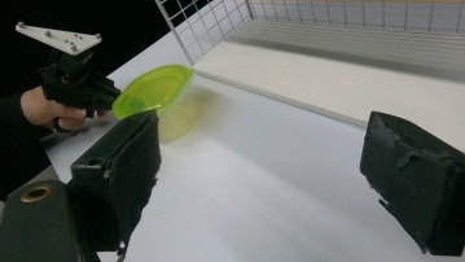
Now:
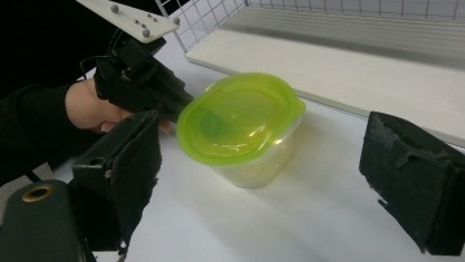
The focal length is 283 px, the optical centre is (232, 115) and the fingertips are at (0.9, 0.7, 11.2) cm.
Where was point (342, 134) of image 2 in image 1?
[343, 144]
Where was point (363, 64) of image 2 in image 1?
[366, 77]
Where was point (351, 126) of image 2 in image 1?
[352, 137]
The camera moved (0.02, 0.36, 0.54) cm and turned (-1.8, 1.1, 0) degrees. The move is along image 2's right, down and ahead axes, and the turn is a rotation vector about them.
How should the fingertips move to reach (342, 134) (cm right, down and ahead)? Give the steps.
Same point in image 1: (343, 144)
Lens distortion: small
With the camera's turn undone = (343, 144) rotated by (1.8, -1.1, 0) degrees = (336, 135)
Parallax in x = 336 − 342 = -6 px, too small to triangulate
Depth by eye ≈ 26.0 cm
Right of the camera = (x − centre x) × depth ÷ focal length = (342 − 232) × 26.0 ÷ 283 = 10.1 cm
Down from the camera = (y − centre y) × depth ÷ focal length = (134 − 115) × 26.0 ÷ 283 = 1.7 cm
From the fingertips = (right, down, depth) − fingertips = (10.1, 1.7, 26.0) − (0.9, 0.7, 11.2) = (9.2, 1.0, 14.8) cm
If I closed now, would that point be between the fingertips? no
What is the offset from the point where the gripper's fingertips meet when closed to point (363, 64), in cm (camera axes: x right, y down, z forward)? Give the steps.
Same point in image 1: (366, 77)
Lens distortion: small
With the camera's turn undone = (366, 77) rotated by (1.8, -1.1, 0) degrees = (360, 68)
Parallax in y = 68 − 64 = 4 px, too small to triangulate
Depth by eye ≈ 29.7 cm
Right of the camera = (x − centre x) × depth ÷ focal length = (363 − 232) × 29.7 ÷ 283 = 13.7 cm
Down from the camera = (y − centre y) × depth ÷ focal length = (64 − 115) × 29.7 ÷ 283 = -5.4 cm
From the fingertips = (right, down, depth) − fingertips = (13.7, -5.4, 29.7) − (0.9, 0.7, 11.2) = (12.8, -6.1, 18.5) cm
If I closed now, would that point be between the fingertips? no
